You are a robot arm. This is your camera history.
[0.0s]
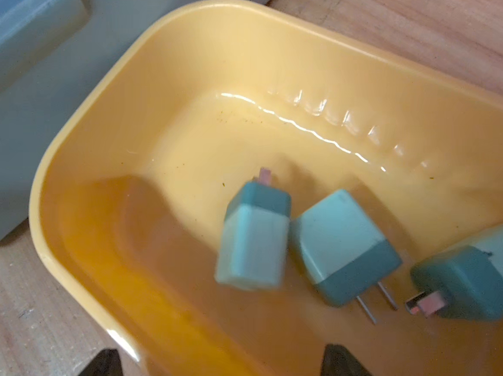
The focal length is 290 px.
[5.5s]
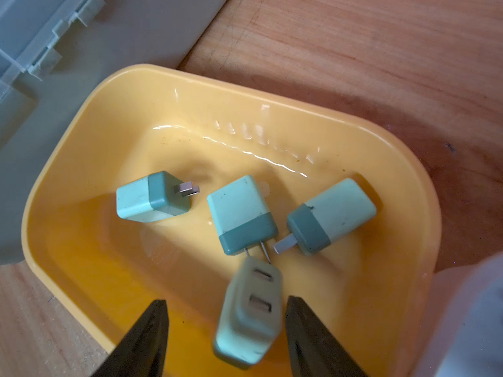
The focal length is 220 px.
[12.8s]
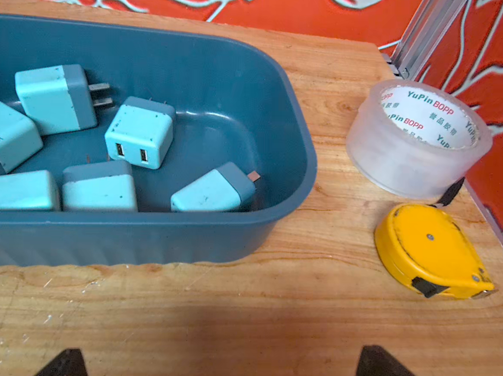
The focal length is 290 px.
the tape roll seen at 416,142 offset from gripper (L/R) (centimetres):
right 14
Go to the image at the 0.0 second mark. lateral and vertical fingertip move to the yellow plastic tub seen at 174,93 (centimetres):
left 3, up 6
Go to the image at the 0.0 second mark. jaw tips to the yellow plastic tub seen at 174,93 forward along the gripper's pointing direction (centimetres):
15
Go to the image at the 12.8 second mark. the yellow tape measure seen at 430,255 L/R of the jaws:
right
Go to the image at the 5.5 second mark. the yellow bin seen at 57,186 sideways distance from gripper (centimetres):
left 14
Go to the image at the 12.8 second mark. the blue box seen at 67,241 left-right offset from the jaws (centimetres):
left 8
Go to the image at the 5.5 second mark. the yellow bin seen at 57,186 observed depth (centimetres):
18
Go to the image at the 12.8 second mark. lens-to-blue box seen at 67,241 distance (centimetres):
14
